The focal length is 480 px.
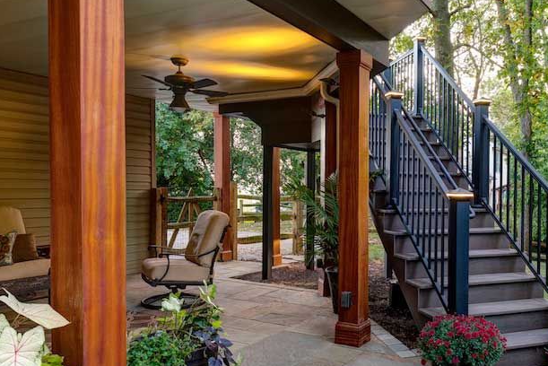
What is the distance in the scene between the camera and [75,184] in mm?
1955

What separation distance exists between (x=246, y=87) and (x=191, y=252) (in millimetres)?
2584

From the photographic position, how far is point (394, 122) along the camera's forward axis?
4.77 metres

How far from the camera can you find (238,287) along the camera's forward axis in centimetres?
640

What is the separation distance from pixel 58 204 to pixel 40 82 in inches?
210

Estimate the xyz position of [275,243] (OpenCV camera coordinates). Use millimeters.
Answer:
(84, 1014, 8083)

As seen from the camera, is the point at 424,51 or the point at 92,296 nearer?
the point at 92,296

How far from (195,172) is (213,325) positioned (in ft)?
38.8

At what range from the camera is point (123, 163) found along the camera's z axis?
211cm

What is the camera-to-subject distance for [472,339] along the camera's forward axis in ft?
9.18

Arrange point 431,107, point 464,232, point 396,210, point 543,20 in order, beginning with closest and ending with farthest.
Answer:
point 464,232 → point 396,210 → point 431,107 → point 543,20

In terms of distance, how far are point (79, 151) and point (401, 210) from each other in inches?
125

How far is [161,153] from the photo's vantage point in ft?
44.3

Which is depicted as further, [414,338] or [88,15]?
[414,338]

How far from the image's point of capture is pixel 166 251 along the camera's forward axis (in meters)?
5.71

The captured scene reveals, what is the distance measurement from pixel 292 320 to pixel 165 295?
1.73 metres

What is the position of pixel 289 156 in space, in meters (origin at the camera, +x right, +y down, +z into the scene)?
(0.56, -0.76, 14.60)

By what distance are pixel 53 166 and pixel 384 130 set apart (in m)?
4.01

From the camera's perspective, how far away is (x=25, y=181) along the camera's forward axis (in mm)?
6636

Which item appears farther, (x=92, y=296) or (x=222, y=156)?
(x=222, y=156)

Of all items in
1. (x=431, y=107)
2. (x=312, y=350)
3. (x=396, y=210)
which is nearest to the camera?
(x=312, y=350)

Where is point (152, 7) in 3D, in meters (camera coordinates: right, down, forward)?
(-0.88, -1.33, 4.00)

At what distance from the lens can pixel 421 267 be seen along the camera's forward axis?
4.19m
